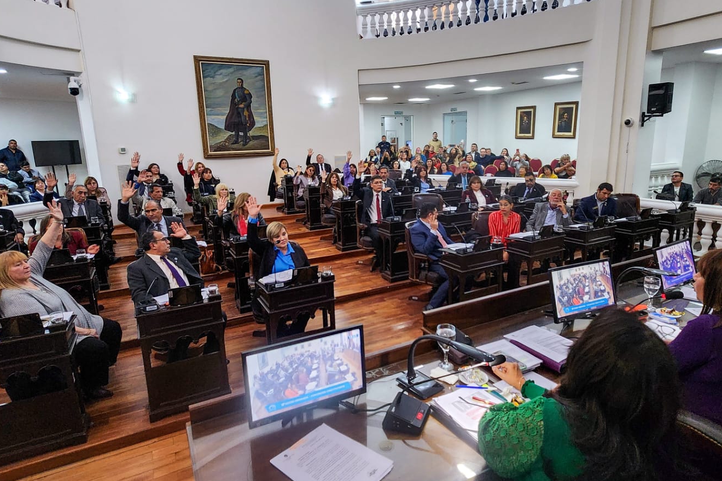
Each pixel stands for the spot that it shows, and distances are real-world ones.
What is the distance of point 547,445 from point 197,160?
8452 millimetres

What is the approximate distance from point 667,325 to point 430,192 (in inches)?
205

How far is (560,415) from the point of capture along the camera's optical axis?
3.95 feet

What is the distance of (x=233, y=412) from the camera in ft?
5.89

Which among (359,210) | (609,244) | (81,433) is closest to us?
(81,433)

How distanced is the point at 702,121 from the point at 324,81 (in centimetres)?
812

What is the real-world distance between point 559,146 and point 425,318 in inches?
434

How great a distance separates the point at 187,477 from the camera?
2.47m

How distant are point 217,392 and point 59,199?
4657 mm

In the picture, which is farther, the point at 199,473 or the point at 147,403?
the point at 147,403

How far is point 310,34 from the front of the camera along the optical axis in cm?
901

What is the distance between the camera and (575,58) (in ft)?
25.3

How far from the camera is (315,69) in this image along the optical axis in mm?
9212

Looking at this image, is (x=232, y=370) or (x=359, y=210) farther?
(x=359, y=210)

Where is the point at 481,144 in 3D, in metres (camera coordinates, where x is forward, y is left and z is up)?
(13.63, -3.98, 3.24)

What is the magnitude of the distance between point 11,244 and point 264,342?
10.7 feet

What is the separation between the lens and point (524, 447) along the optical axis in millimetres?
1212

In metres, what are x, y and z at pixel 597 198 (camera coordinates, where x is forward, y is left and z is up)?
(6.15, -3.46, 0.63)

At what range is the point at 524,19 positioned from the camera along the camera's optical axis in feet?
25.8

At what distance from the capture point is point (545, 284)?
294cm

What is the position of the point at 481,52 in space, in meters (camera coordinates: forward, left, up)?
(8.38, -2.47, 3.91)

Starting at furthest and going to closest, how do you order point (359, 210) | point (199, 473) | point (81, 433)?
point (359, 210) > point (81, 433) > point (199, 473)

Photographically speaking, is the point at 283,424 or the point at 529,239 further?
the point at 529,239
